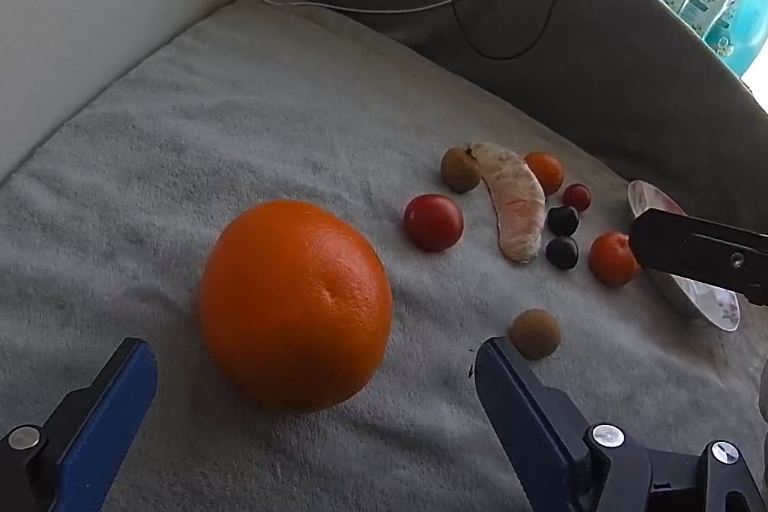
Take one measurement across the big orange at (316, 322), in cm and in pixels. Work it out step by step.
True size ≈ 6.6 cm
Opposite edges: (209, 254), (381, 363)
Size in the image = sqrt((381 - 209)^2 + (363 - 254)^2) = 204 px
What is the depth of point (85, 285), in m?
0.160
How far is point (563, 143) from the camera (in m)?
0.431
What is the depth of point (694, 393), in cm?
24.1
